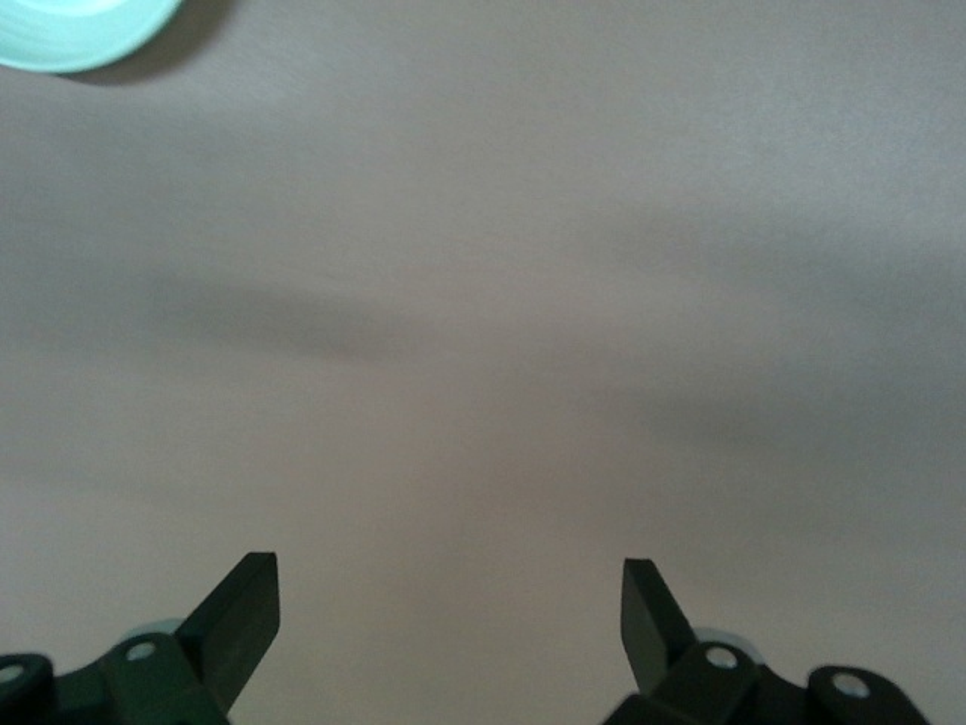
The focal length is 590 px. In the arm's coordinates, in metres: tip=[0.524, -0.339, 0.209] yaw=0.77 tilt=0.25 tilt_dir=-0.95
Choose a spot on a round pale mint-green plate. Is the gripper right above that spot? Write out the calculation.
Round pale mint-green plate: at (49, 37)
Spot straight below the gripper: (483, 353)
Offset right in the picture: about -0.222 m
Offset up in the picture: about 0.179 m
Picture right, in the arm's axes = (cos(yaw), sin(yaw)) = (cos(0.77), sin(0.77)) = (0.718, 0.696)
Picture up, in the arm's axes = (-sin(yaw), cos(yaw)) = (-0.696, 0.718)
Move = offset right * picture right + offset up * picture up = -0.222 * (0.718, 0.696) + 0.179 * (-0.696, 0.718) = (-0.284, -0.026) m
Target = tip + move = (0.524, -0.339) + (-0.284, -0.026) = (0.240, -0.365) m
Length of the move = sqrt((-0.284)^2 + (-0.026)^2) = 0.285 m
Lined up (within 0.02 m)? 0.285 >= 0.02, so no
